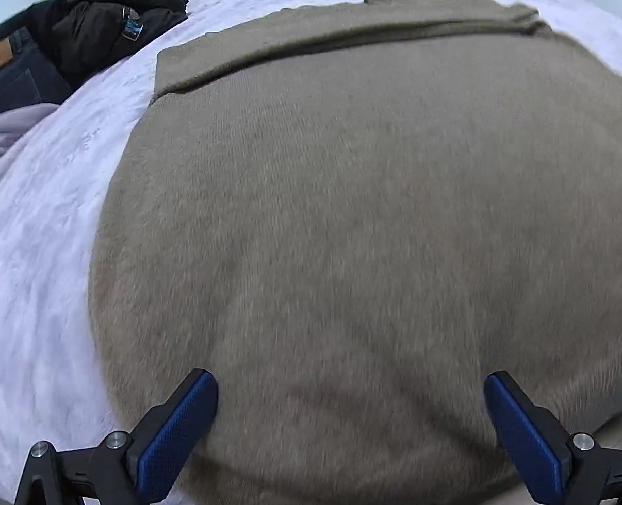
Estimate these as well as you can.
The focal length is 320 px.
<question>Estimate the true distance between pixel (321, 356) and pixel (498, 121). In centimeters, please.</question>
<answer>Best guess: 13.4 centimeters.</answer>
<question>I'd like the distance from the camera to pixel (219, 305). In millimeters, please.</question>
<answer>Around 104 millimeters.</answer>
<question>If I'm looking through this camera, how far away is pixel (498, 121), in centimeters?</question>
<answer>Pixel (498, 121) sits about 12.5 centimeters away.</answer>
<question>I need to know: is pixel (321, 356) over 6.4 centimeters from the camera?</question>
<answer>yes</answer>
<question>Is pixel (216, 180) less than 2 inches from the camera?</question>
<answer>no</answer>
